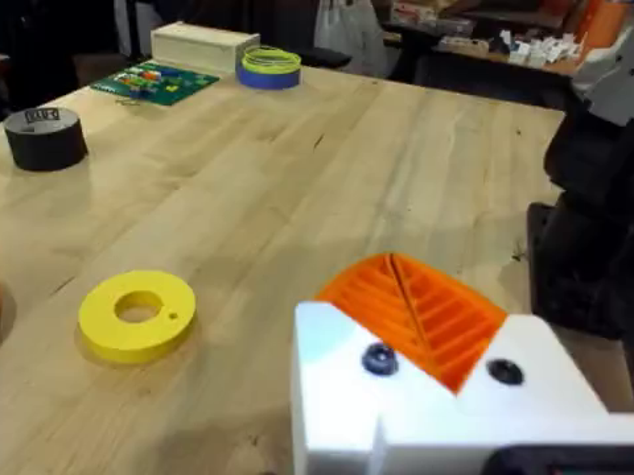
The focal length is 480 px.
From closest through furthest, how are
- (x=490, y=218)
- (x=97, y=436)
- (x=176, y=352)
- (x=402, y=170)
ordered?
(x=97, y=436), (x=176, y=352), (x=490, y=218), (x=402, y=170)

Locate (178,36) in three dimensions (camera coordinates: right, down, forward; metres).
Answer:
(-0.262, -0.381, 0.895)

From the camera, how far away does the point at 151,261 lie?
0.434 metres

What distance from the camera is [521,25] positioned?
6.365 ft

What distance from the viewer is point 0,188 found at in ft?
1.662

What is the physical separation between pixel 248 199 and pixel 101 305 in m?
0.223

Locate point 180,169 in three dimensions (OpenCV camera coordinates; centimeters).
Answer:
(-16.9, -8.4, 58.1)

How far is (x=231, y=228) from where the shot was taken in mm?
490

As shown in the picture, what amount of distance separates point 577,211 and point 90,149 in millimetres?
548

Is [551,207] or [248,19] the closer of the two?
[551,207]

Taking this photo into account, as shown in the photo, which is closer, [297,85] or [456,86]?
[297,85]

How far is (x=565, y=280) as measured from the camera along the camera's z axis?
1.489 feet

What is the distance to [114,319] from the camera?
0.350 m

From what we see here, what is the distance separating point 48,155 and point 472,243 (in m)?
0.486

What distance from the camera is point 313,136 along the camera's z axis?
0.703 m

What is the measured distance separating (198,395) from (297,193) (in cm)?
29.6

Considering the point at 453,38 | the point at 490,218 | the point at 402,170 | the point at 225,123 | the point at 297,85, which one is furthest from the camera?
the point at 453,38

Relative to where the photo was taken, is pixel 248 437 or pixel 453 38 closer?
pixel 248 437

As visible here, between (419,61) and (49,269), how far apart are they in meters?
1.748

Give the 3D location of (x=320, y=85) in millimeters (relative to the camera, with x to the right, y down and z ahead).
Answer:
(5, -282, 896)

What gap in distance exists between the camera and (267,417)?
1.039ft

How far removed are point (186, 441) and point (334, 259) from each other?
0.226m

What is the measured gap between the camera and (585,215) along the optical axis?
0.425m
